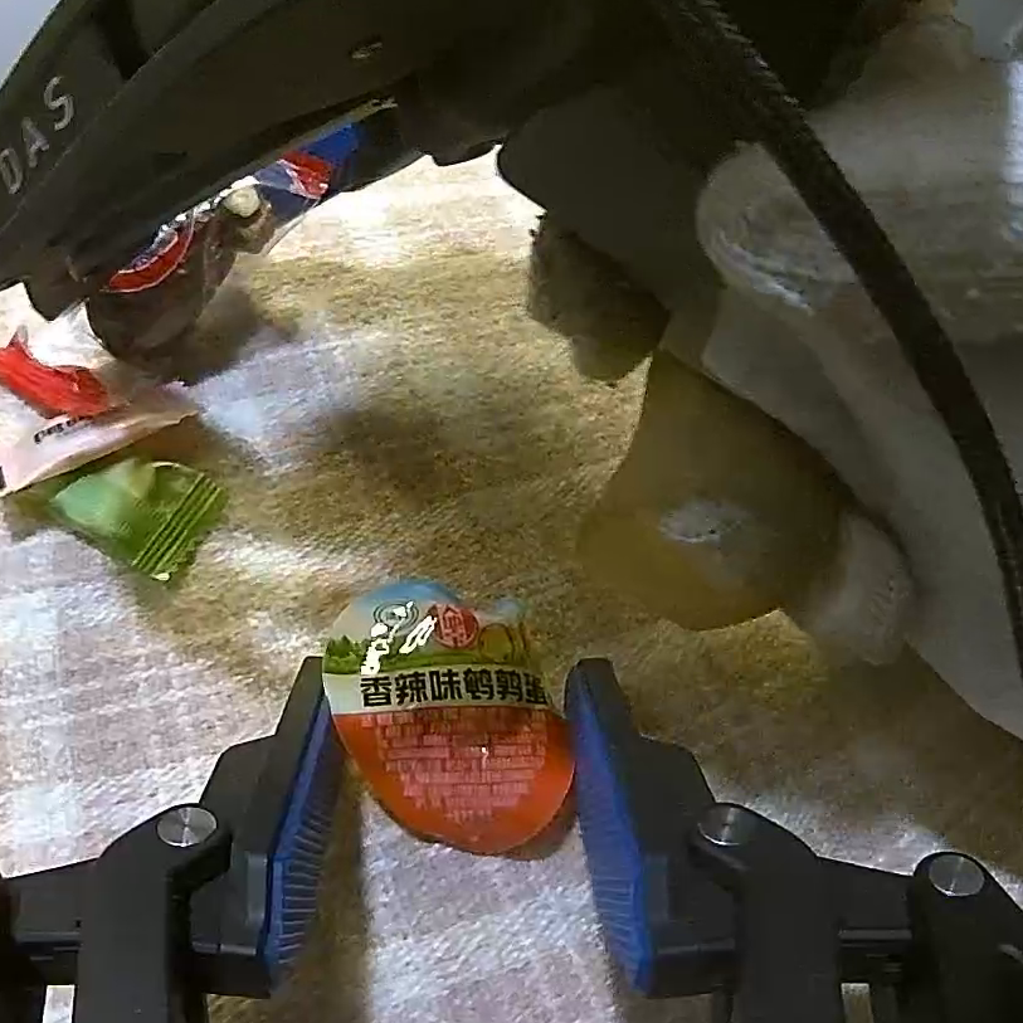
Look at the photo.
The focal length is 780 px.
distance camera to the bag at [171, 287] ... 16.0 cm
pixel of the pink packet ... [83, 437]
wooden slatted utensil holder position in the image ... no wooden slatted utensil holder in view
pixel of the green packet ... [131, 508]
